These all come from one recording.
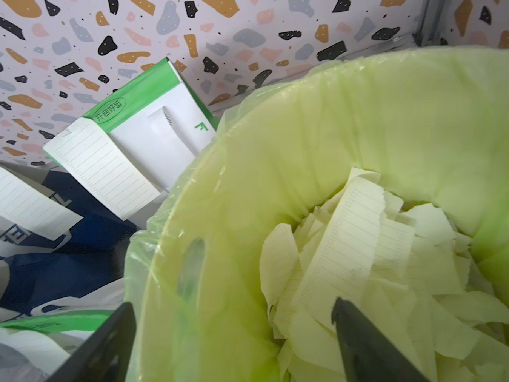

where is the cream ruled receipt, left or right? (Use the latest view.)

Left

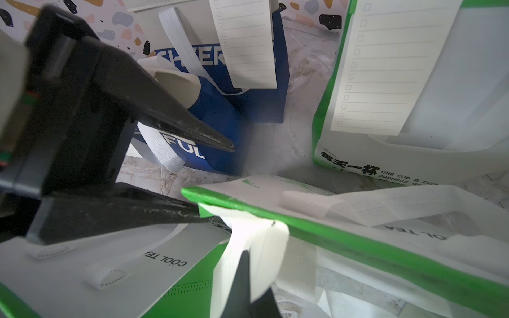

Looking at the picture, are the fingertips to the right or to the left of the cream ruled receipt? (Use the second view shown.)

Left

